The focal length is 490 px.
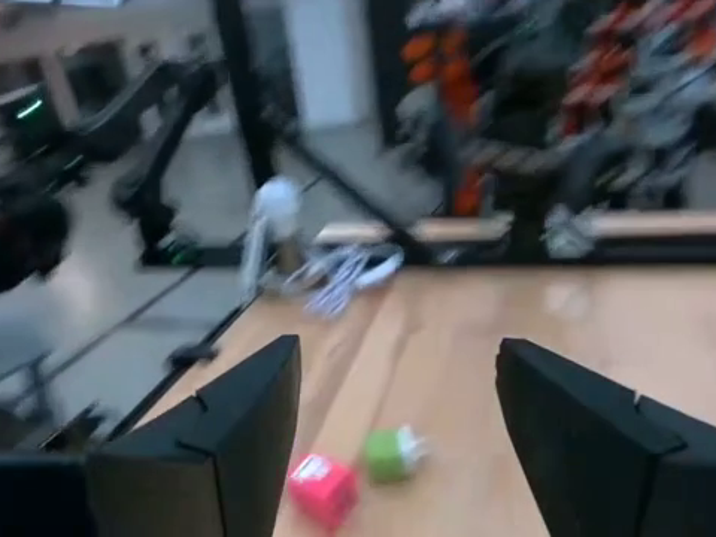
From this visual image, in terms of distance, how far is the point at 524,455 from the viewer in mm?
91

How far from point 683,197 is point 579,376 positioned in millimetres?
2305

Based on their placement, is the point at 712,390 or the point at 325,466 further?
the point at 712,390

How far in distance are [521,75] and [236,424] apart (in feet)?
1.393

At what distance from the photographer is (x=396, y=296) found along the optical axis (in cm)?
61.4

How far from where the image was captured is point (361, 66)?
452.6 cm

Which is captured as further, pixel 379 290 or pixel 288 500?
pixel 379 290

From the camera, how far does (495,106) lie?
42.8 centimetres

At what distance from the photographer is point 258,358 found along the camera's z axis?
89mm

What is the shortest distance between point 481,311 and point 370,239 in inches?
9.09

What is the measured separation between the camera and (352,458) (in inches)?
14.95

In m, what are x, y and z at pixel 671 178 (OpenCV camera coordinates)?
(1.271, -0.365, 1.952)

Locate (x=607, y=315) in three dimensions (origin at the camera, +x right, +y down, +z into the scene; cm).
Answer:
(26.3, 5.0, 50.8)

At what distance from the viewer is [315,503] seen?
0.322 m

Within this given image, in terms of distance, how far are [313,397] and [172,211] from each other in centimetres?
49.0

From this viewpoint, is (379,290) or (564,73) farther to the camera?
(379,290)

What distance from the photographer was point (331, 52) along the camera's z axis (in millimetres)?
4571

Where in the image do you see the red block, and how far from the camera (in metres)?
[322,490], 0.320 metres
